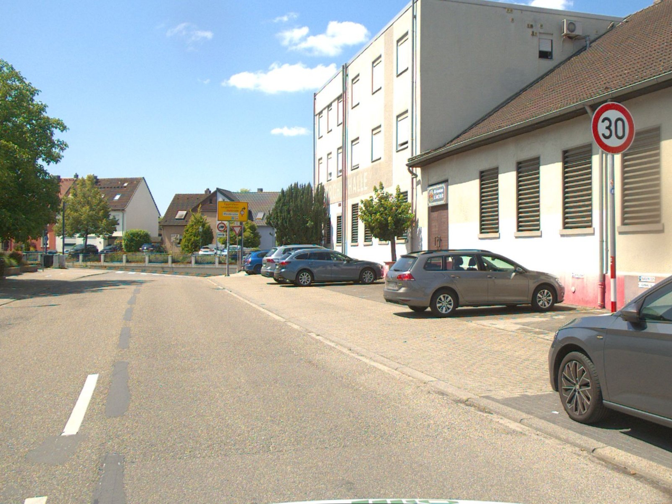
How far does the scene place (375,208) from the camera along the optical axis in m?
27.8

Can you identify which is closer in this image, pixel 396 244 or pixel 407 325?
pixel 407 325

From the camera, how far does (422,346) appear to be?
10.8 m

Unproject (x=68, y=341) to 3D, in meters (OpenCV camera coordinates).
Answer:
(-4.62, 1.47, 11.98)

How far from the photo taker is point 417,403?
6996 mm

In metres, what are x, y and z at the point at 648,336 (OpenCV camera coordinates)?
(2.47, 0.63, 5.24)

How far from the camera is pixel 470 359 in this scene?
9.61 meters

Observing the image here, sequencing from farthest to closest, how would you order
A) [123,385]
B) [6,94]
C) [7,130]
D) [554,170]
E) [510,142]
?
[7,130], [6,94], [510,142], [554,170], [123,385]

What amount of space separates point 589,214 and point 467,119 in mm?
12083

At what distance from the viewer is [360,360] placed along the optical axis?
32.0ft

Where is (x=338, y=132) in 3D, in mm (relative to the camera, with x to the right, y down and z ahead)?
(140, -6758, 40323)

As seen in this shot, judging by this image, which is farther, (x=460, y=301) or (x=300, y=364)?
(x=460, y=301)

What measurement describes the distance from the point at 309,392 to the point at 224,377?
136 cm

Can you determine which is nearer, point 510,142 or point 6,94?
point 510,142

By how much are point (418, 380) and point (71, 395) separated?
3939 millimetres

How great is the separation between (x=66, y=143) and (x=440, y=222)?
19.7 m

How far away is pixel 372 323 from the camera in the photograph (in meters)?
14.2

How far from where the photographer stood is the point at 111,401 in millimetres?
6914

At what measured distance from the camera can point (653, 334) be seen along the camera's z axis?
17.2ft

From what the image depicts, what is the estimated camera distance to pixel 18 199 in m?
30.6

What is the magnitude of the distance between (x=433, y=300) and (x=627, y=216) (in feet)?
16.5

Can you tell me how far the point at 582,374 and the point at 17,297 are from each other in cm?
2298

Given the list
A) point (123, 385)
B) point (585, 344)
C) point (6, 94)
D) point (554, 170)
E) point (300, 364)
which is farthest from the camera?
point (6, 94)
